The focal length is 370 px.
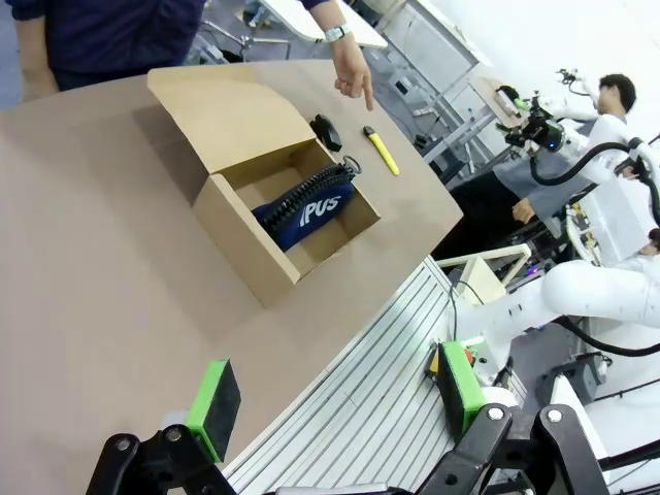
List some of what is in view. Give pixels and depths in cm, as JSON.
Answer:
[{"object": "box", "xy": [259, 241], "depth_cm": 46.3}]

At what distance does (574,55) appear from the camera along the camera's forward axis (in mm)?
2728

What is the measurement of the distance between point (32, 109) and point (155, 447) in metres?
0.585

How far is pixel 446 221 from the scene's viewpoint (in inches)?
36.86

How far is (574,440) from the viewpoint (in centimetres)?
7.9

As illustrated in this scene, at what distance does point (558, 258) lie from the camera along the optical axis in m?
2.314

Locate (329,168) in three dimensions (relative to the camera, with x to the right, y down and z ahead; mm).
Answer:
(-1, -126, 548)

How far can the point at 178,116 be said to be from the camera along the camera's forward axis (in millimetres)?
472

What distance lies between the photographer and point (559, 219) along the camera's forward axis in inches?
88.01

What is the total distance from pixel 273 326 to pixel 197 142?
0.275 meters

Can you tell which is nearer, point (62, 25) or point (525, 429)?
point (525, 429)

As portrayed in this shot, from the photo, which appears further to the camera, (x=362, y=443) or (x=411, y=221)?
(x=411, y=221)

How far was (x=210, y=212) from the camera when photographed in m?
0.498

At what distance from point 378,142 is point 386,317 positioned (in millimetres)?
424

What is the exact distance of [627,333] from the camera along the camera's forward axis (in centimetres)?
262.7

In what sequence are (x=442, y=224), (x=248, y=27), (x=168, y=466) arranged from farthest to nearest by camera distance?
(x=248, y=27)
(x=442, y=224)
(x=168, y=466)

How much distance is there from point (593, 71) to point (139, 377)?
13.391 ft

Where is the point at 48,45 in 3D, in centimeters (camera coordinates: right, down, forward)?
(-51.3, -37.9, 46.7)
